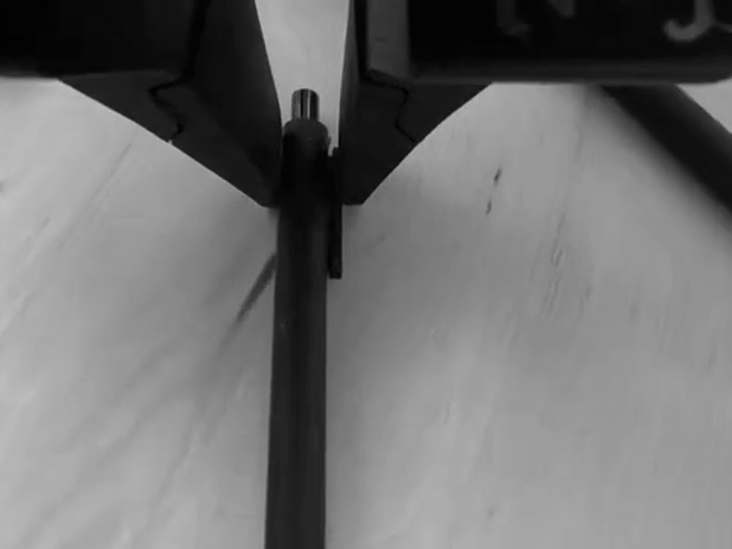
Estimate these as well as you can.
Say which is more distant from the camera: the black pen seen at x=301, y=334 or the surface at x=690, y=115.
surface at x=690, y=115
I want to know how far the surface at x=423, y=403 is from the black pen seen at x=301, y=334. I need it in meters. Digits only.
0.028
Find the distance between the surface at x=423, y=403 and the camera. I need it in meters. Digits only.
0.097
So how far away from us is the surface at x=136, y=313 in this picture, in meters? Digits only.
0.102
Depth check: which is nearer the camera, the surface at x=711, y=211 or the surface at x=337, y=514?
surface at x=337, y=514
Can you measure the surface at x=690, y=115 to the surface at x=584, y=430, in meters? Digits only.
0.089
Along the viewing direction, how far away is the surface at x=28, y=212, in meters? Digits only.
0.111
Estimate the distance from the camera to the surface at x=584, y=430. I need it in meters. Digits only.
0.096
